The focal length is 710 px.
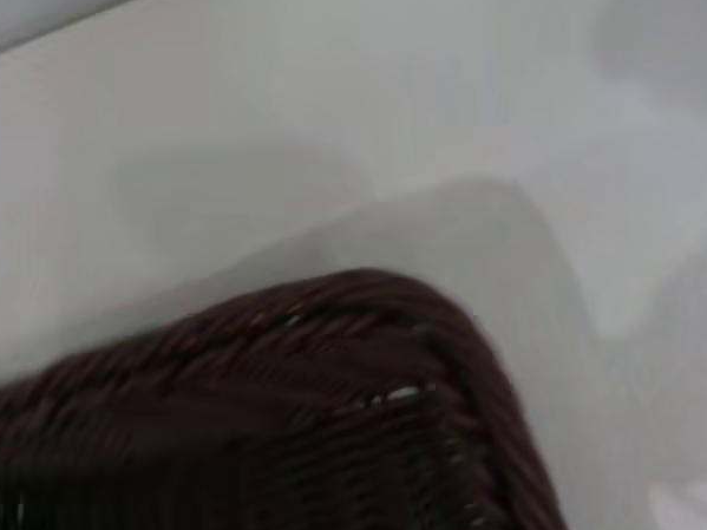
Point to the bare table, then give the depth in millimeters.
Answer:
(338, 93), 343 millimeters

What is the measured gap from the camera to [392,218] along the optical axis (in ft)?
1.070

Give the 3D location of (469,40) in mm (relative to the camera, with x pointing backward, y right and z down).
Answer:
(-328, 53, -103)

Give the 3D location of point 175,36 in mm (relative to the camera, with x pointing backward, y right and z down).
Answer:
(-375, -92, -119)

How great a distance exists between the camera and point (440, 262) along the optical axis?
1.039 feet

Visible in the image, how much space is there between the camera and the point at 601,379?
0.291 m

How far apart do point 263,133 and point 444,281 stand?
116mm

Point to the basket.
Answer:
[338,413]

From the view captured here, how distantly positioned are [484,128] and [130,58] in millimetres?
192

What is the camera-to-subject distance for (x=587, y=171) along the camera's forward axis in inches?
11.97

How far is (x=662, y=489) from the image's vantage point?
278 mm

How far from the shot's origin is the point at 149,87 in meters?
0.375

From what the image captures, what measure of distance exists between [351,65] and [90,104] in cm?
14.4

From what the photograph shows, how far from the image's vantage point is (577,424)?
29.0 centimetres

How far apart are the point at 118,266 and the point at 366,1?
180mm

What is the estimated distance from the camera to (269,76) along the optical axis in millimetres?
355
